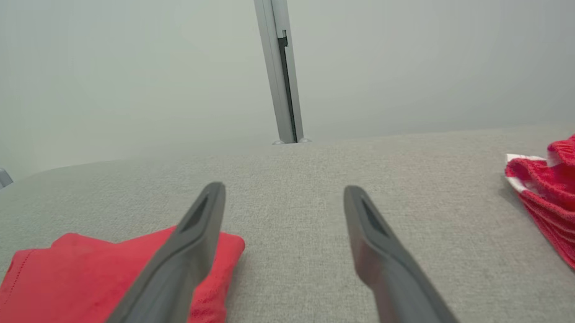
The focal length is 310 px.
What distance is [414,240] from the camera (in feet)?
0.807

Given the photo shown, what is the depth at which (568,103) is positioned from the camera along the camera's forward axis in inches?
24.77

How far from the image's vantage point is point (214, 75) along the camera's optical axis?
0.739 m

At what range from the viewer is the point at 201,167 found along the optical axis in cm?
44.1

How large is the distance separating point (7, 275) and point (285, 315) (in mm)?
237

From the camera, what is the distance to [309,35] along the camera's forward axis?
2.195 feet

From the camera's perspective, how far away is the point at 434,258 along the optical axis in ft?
0.748

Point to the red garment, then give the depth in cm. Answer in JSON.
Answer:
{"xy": [65, 316], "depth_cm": 19.6}

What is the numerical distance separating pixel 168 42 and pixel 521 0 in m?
0.735

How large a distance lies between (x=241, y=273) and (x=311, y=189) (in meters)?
0.128

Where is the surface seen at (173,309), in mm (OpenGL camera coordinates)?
(-25, -32, -65)

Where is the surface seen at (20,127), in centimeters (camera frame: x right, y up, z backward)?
(-81.2, 10.6, -90.4)

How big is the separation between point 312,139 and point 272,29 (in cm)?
27.5

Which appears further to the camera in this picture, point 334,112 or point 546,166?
point 334,112

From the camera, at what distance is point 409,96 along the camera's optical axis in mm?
688

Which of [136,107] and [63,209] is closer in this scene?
[63,209]

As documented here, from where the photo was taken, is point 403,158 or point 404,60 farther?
point 404,60

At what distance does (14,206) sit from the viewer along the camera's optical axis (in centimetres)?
43.6
